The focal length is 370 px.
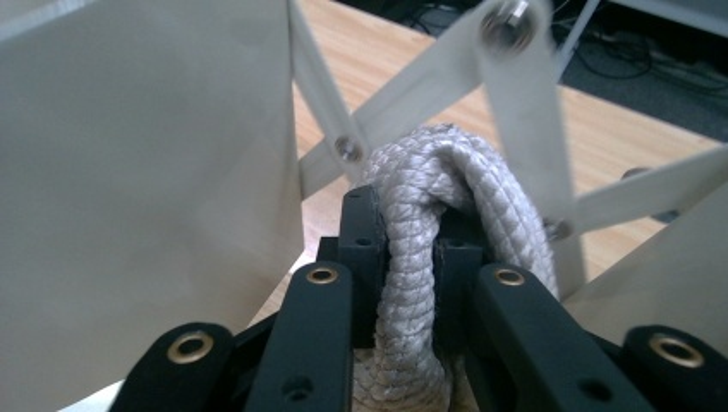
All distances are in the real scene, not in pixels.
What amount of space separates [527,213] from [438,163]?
23 mm

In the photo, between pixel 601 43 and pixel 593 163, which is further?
pixel 601 43

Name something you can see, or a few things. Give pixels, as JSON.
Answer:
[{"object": "thick white braided rope", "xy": [438, 184]}]

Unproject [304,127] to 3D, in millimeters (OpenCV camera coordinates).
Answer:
(-41, -55, 263)

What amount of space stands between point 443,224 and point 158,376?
0.211 ft

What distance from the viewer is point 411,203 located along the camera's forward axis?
8.6cm

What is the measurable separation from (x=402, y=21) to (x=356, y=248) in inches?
66.96

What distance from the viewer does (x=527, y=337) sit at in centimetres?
5.7

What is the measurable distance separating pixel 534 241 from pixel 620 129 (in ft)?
0.866

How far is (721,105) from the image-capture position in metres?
1.387

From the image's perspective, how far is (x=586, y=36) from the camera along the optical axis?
1600 millimetres

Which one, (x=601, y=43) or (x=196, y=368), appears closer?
(x=196, y=368)

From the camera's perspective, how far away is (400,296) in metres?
0.079

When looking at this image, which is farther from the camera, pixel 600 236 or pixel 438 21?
pixel 438 21

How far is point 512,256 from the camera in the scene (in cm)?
8.5

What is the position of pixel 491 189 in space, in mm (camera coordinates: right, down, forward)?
(29, -4, 84)

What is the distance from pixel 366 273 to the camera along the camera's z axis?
0.079 metres

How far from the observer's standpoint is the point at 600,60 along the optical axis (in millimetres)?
1510
